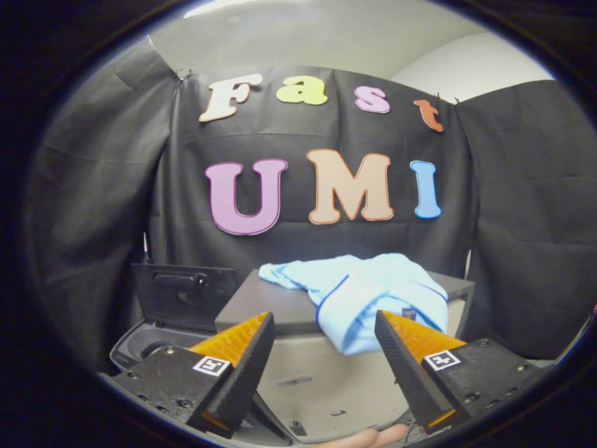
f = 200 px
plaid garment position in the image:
not in the image
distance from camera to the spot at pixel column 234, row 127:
68.5 cm
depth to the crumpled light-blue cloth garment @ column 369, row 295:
19.7 cm
